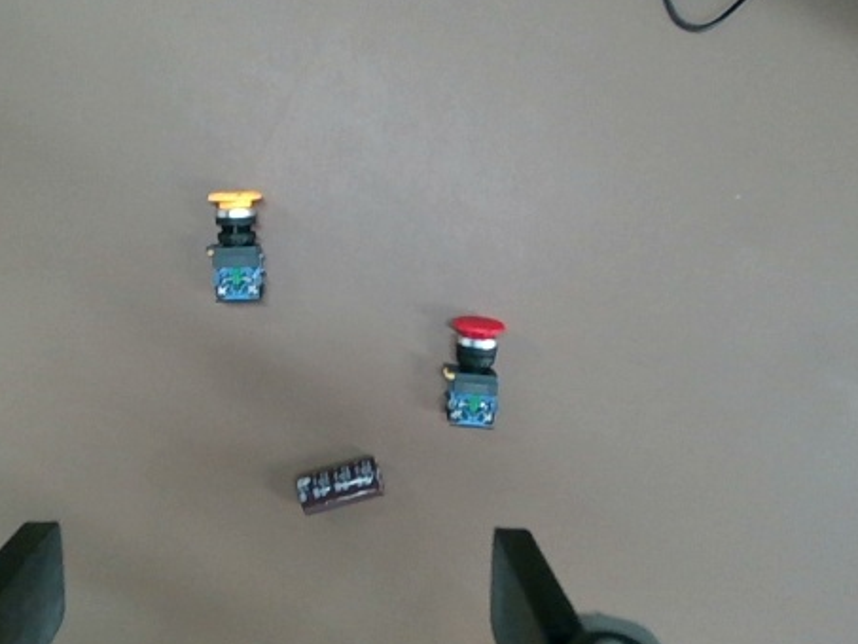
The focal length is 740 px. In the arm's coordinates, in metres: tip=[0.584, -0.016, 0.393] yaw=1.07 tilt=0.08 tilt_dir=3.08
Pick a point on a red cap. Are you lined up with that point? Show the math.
Red cap: at (472, 324)
Spot straight below the gripper: (331, 335)
Error right in the picture ≈ 0.104 m
Error up in the picture ≈ 0.009 m
Picture right, in the arm's axes = (cos(yaw), sin(yaw)) = (cos(1.07), sin(1.07)) = (0.480, 0.877)
Picture up, in the arm's axes = (-sin(yaw), cos(yaw)) = (-0.877, 0.480)
Move = error right · picture right + error up · picture up = 0.104 · (0.480, 0.877) + 0.009 · (-0.877, 0.480) = (0.042, 0.096) m
Target = tip + move = (0.584, -0.016) + (0.042, 0.096) = (0.626, 0.080) m
Distance to move = √(0.042² + 0.096²) = 0.105 m
Lined up (within 0.02 m)? 0.105 ≥ 0.02, so no
